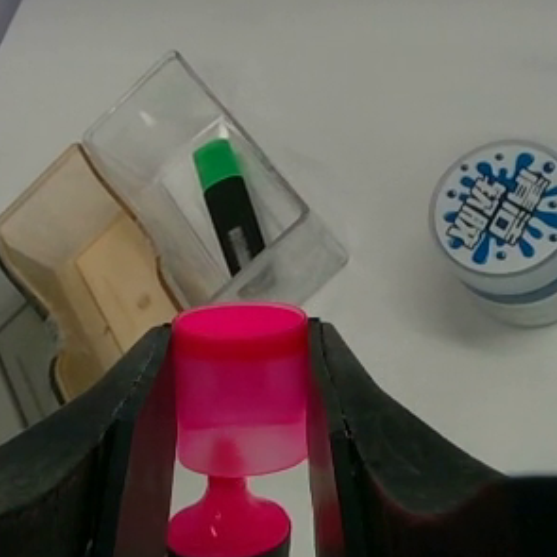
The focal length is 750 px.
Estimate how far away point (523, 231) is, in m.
0.302
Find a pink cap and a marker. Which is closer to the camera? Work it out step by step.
Pink cap: at (238, 354), depth: about 13.2 cm
Marker: at (225, 195), depth: about 44.9 cm
Depths: 13.2 < 44.9
Answer: pink cap
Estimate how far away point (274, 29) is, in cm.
51.0
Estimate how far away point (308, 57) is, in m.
0.486
